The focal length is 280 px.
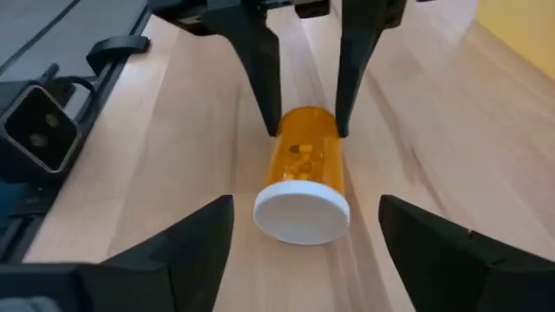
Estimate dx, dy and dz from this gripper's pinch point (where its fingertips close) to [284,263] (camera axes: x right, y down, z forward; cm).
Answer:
(-0.8, 3.6, 3.4)

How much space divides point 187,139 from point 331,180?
0.119 m

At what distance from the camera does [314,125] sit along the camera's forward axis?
0.157 meters

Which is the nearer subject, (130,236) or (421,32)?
(130,236)

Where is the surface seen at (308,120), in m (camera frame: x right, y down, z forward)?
(0.017, -0.021, 0.159)

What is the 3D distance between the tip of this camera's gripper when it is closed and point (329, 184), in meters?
0.024

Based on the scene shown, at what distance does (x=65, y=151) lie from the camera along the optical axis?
0.181m

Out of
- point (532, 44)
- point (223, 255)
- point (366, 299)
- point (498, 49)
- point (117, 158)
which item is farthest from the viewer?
point (498, 49)

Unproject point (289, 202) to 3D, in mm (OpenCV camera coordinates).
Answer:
(5, 20, 125)

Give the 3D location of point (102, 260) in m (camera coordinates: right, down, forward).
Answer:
(-0.094, 0.055, 0.148)

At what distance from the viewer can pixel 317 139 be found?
0.148 m

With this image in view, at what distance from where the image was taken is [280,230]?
140 millimetres

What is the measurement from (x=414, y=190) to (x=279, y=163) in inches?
3.44

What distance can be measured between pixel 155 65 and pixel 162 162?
0.130 metres

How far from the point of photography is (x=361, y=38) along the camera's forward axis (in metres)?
0.143

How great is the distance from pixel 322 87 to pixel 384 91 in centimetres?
5.1

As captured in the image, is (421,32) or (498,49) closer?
(498,49)

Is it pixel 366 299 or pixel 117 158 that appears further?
pixel 117 158

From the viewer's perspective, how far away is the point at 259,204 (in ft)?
0.422

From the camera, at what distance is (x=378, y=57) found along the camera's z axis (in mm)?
265

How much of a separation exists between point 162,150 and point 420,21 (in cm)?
30.4

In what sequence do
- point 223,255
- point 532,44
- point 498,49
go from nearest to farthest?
point 223,255 < point 532,44 < point 498,49

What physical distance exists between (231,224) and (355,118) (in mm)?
143

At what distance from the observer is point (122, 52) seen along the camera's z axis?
0.932 ft

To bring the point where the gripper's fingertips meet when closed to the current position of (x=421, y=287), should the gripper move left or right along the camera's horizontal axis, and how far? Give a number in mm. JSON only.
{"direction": "right", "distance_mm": 30}

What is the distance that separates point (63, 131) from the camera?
18.3cm

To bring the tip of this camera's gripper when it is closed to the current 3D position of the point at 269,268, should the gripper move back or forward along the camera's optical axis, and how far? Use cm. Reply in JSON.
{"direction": "forward", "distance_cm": 3.3}
